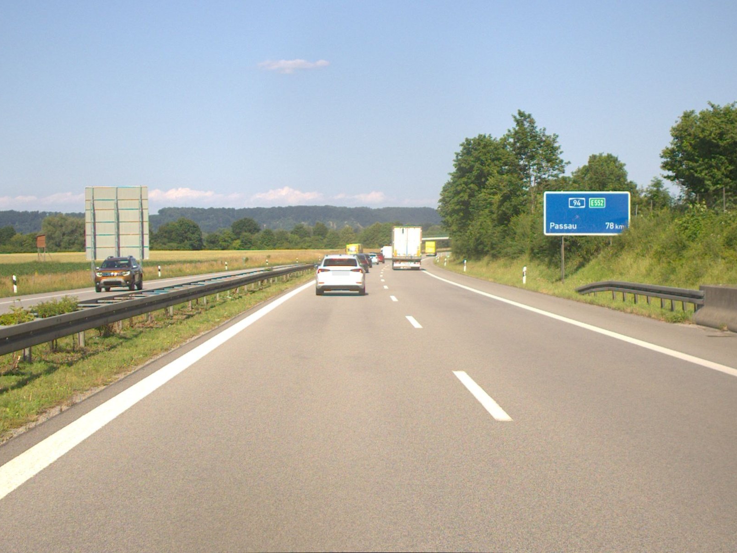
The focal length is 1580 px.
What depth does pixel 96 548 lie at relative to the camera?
8.00m

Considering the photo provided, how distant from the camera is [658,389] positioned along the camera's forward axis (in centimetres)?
1764

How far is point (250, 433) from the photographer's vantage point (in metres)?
13.1

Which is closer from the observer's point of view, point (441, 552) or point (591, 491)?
point (441, 552)

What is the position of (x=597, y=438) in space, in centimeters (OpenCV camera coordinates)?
(188, 132, 1300)

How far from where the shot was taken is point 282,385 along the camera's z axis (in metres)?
17.9

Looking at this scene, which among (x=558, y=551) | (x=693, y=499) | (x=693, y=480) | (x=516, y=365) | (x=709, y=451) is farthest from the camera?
(x=516, y=365)

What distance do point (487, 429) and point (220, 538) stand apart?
5.41 metres

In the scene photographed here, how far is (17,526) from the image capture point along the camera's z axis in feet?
28.4

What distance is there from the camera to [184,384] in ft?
58.3

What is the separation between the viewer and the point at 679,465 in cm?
1139

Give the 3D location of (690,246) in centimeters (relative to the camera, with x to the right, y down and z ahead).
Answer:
(1163, -106, 5715)

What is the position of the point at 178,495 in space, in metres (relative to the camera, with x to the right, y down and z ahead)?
(-1.17, 1.34, 9.75)

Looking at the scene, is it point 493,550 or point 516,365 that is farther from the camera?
point 516,365

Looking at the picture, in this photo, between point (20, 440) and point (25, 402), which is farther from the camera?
point (25, 402)

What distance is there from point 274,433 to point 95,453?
187 centimetres

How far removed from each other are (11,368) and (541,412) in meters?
7.13

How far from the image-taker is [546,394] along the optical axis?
55.2 ft

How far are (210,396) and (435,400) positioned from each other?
2333mm

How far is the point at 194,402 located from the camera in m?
15.8

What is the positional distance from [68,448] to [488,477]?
3321 millimetres

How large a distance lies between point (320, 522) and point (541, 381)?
9.82 metres

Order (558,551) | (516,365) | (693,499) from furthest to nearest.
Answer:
(516,365), (693,499), (558,551)
